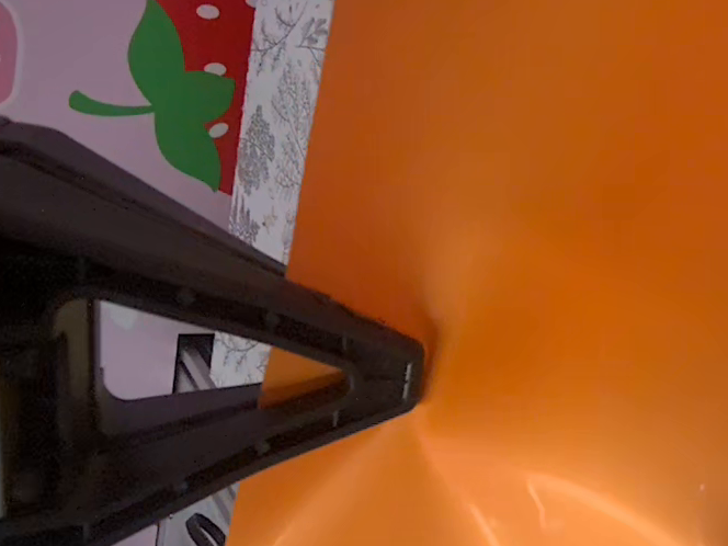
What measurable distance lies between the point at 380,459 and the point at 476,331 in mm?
39

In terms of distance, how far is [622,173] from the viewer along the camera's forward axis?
0.115 meters

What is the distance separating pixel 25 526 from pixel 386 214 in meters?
0.072

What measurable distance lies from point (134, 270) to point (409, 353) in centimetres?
4.7

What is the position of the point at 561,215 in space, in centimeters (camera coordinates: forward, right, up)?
(12.3, 3.4, 0.9)

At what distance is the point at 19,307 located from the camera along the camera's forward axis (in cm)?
12.0

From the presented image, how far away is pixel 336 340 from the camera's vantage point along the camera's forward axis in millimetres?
134

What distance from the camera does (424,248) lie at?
0.139 metres

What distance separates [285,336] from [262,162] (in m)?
0.443

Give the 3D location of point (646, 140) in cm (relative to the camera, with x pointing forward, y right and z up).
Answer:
(11.1, 4.4, 2.0)

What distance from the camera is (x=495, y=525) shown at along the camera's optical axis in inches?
5.93

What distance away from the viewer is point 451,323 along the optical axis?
145 millimetres

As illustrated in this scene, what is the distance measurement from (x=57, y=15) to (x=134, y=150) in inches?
3.74

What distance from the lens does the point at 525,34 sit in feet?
0.388

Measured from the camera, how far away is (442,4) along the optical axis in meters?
0.124

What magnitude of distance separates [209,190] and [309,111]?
209 mm

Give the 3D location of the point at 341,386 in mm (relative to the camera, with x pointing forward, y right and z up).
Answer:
(144, -3, -20)

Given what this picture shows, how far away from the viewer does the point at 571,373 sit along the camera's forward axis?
13.4 cm
